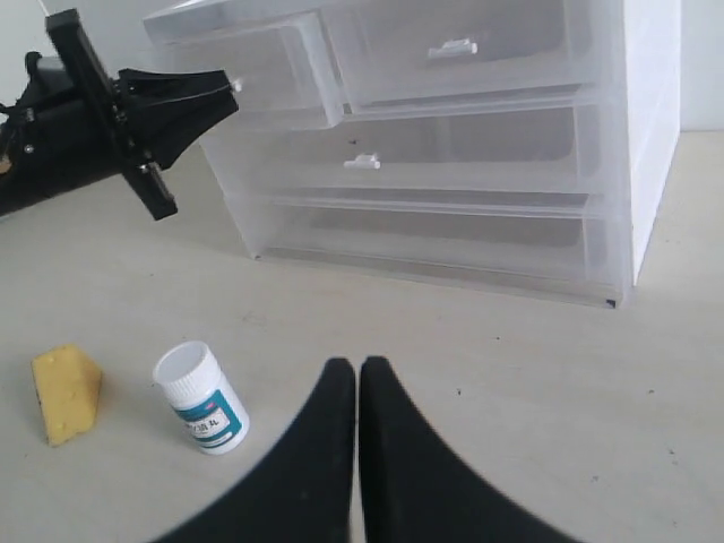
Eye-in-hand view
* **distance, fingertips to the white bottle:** 9.8 inches
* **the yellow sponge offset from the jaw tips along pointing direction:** 10.6 inches
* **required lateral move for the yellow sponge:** left
